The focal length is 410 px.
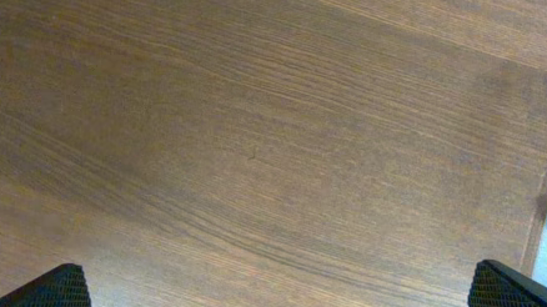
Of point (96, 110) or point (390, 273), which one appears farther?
point (96, 110)

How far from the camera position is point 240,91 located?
0.423 metres

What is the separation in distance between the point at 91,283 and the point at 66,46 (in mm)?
254

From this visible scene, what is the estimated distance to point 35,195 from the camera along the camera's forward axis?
43.5 cm

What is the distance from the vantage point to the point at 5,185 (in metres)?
0.438

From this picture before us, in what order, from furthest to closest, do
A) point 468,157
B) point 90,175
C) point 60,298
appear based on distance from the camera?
1. point 90,175
2. point 468,157
3. point 60,298

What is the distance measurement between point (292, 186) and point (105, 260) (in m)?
0.209

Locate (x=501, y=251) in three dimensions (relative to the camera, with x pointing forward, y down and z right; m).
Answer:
(0.399, 0.098, 0.227)

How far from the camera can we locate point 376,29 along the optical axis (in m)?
0.415

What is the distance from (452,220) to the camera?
40.4 cm

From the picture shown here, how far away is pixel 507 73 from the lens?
404 millimetres

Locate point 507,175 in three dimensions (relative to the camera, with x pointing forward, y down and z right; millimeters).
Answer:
(401, 22, 236)

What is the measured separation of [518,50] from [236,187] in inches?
12.69

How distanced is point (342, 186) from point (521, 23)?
250 mm

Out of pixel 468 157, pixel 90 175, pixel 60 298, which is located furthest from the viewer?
pixel 90 175

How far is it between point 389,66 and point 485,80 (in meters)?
0.099

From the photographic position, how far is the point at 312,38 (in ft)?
1.377

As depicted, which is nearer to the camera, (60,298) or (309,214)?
(60,298)

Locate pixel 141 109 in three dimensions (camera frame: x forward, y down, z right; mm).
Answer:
(430, -47, -139)

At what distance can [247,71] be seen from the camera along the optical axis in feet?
1.390

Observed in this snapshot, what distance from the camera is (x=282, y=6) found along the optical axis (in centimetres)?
42.3

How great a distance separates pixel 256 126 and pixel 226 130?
0.031 meters
